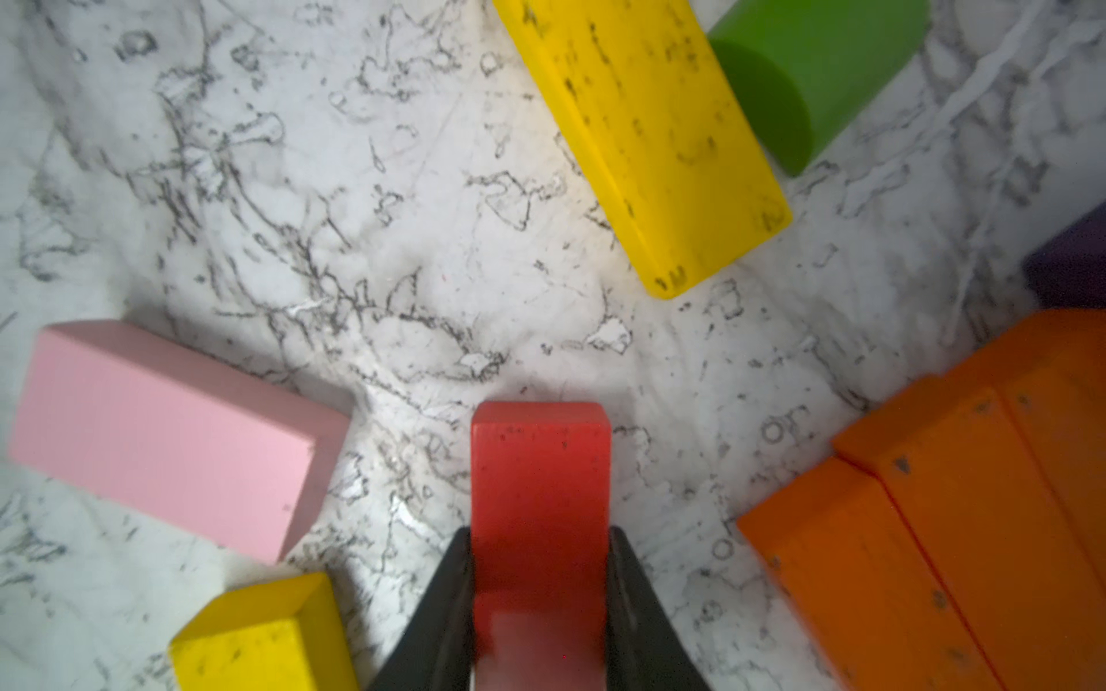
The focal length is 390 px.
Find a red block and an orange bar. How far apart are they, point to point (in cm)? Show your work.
Red block: at (539, 444), depth ~ 7.9 cm
Orange bar: at (827, 534), depth ~ 8.3 cm
Offset across the image ~ 6.5 cm
Depth offset = 8.3 - 7.9 = 0.4 cm
Straight-line distance = sqrt(offset across the image**2 + depth offset**2) = sqrt(6.5**2 + 0.4**2) = 6.5 cm
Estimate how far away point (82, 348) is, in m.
0.077
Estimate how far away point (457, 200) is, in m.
0.090
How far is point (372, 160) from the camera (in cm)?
8.9
